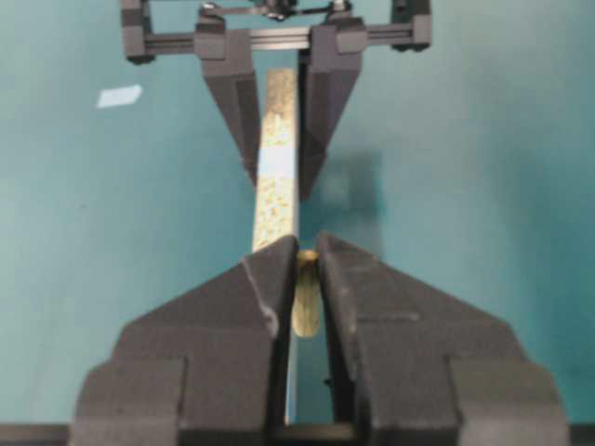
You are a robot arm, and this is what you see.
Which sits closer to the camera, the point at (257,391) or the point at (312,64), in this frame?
the point at (257,391)
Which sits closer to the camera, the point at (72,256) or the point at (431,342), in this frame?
the point at (431,342)
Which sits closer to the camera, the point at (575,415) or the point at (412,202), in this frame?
the point at (575,415)
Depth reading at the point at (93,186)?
~0.35 m
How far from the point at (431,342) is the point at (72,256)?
~0.27 m
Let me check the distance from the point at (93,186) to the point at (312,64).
~0.15 m
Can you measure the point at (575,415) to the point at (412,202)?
~0.13 m
